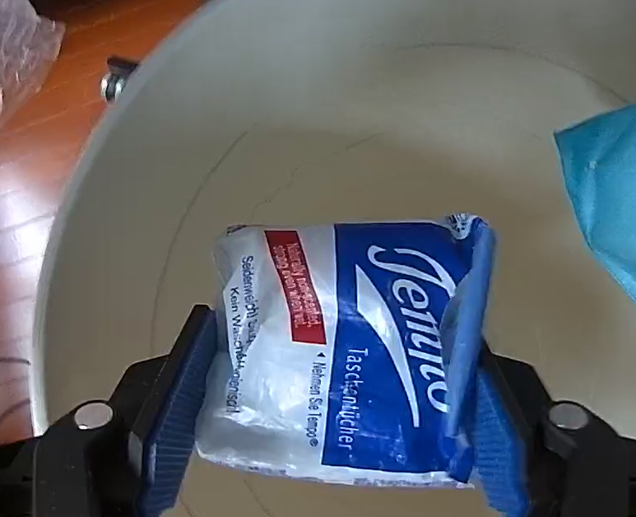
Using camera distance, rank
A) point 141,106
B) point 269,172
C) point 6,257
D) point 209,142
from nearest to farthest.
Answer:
point 141,106 → point 209,142 → point 269,172 → point 6,257

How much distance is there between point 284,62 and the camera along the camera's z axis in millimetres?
160

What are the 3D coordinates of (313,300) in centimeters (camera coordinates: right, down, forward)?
(-0.1, 0.8, 9.7)

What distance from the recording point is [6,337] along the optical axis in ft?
2.748

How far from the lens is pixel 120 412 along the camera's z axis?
0.078m

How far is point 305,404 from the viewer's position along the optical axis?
9.2 centimetres

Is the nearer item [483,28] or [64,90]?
[483,28]

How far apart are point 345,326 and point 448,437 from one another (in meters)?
0.029

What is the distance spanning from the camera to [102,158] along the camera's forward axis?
12.1cm

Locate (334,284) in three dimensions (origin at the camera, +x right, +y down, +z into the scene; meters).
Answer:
(0.003, 0.005, 0.097)

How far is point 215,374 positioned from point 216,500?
0.086 meters

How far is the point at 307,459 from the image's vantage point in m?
0.089

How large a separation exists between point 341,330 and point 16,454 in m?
0.064

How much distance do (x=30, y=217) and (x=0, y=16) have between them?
0.543 meters

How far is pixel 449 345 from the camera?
95 millimetres

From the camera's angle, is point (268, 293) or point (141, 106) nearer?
point (268, 293)

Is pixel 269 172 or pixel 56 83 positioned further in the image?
pixel 56 83

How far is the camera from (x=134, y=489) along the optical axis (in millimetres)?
66

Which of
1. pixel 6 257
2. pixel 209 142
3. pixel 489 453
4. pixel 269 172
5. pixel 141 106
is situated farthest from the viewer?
pixel 6 257

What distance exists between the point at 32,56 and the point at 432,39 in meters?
0.530

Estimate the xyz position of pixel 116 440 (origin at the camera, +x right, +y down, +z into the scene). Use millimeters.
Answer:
(-32, 29, 72)

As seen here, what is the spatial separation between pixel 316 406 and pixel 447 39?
145mm

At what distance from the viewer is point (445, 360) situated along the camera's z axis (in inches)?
3.70
